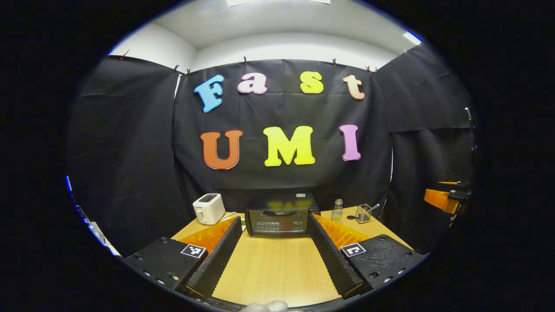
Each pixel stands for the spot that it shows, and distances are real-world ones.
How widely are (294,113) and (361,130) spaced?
1.709 ft

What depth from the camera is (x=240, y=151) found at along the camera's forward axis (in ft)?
2.924

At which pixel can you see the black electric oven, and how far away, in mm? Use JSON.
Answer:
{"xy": [279, 214], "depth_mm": 540}

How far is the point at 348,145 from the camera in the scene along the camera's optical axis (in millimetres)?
889

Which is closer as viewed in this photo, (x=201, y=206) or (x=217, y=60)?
(x=201, y=206)

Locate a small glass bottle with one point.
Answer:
[336,210]

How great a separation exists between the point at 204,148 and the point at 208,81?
610 millimetres

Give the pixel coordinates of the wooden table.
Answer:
(269,277)

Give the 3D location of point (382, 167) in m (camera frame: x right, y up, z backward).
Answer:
(0.851, -0.074, -0.872)

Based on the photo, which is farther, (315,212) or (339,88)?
(339,88)

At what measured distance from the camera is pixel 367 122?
0.863m

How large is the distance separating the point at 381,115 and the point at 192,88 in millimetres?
1562

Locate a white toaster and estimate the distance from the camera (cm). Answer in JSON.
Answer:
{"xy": [208, 209], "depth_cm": 63.2}

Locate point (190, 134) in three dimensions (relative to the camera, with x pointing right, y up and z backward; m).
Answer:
(-0.603, 0.198, -0.830)

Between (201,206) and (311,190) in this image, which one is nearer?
(201,206)

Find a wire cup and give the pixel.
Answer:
[363, 213]

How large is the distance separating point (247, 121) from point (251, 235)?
0.770 metres

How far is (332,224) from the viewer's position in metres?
0.111

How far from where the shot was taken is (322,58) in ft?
2.776

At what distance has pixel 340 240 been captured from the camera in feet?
0.267

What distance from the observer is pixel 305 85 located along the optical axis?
2.844 ft

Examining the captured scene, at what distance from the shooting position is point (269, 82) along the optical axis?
0.860m
